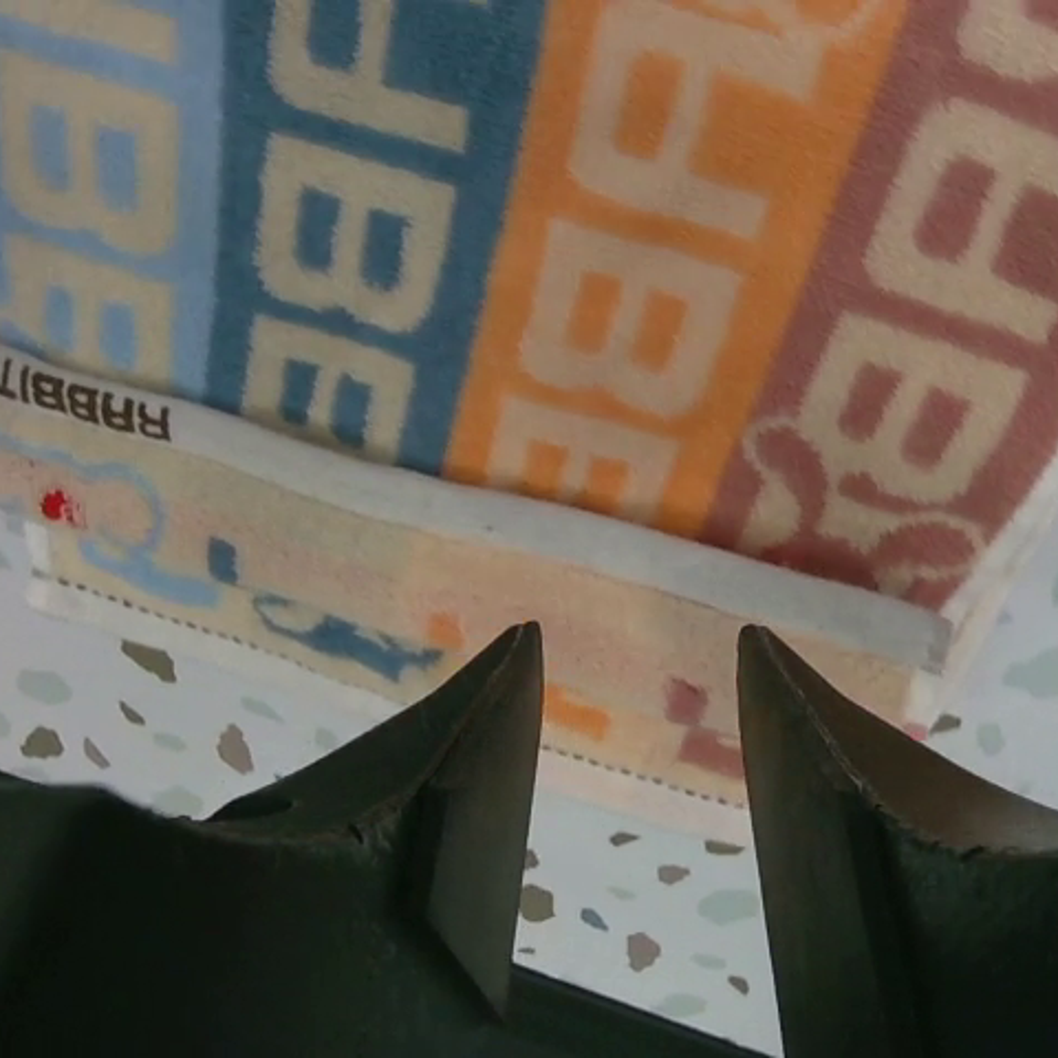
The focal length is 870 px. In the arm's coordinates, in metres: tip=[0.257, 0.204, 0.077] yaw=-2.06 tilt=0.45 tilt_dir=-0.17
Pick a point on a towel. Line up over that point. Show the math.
Towel: at (783, 285)
Where the gripper would land: (679, 506)
Offset right in the image ≈ 0.021 m
Offset up in the image ≈ 0.051 m
Image right, in the arm's axes = (cos(yaw), sin(yaw)) = (cos(-2.06), sin(-2.06)) = (-0.470, -0.883)
Image up, in the arm's axes = (-sin(yaw), cos(yaw)) = (0.883, -0.470)
Move = offset right × image right + offset up × image up = 0.021 × (-0.470, -0.883) + 0.051 × (0.883, -0.470) = (0.035, -0.043) m
Goal = tip + move = (0.257, 0.204) + (0.035, -0.043) = (0.292, 0.161) m
Length of the move = √(0.035² + (-0.043)²) = 0.055 m
Lined up before moving (within 0.02 m)? 0.055 ≥ 0.02, so no
